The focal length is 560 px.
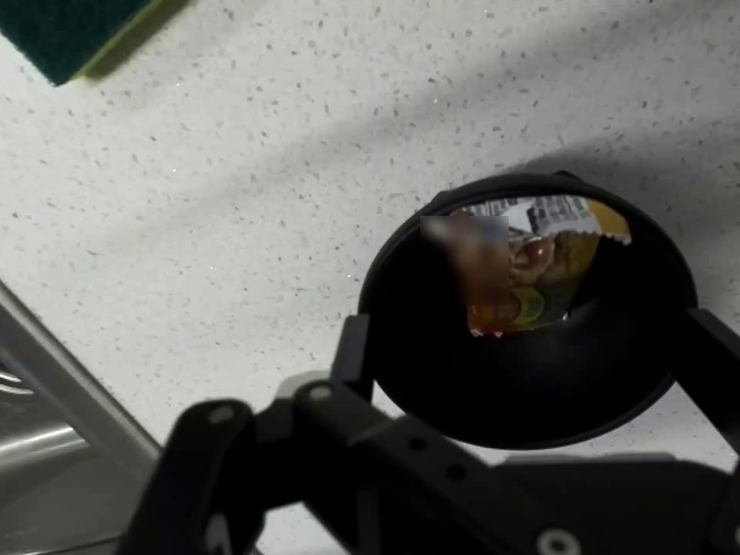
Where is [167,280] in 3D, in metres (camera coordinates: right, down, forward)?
(-0.102, 0.001, 0.296)

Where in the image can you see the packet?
(540, 267)

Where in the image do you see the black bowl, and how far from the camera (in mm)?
(521, 393), 242 mm

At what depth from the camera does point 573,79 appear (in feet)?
0.68

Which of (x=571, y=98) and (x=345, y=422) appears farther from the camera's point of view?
(x=571, y=98)

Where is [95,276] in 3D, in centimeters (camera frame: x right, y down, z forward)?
(-13.9, -0.1, 30.1)

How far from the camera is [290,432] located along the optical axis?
0.11m

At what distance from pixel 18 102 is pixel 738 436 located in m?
0.29

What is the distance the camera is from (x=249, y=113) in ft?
0.78

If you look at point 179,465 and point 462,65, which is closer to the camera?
point 179,465

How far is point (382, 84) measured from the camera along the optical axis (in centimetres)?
22.2

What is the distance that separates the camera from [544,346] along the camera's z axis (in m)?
0.25

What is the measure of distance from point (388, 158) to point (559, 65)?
0.08 metres

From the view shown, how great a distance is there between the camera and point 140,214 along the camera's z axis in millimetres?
276

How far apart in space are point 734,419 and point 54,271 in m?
0.31

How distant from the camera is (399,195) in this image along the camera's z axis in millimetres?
248

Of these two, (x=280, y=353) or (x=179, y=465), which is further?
(x=280, y=353)

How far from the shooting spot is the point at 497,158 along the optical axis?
23.1 cm

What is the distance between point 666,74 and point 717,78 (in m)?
0.02
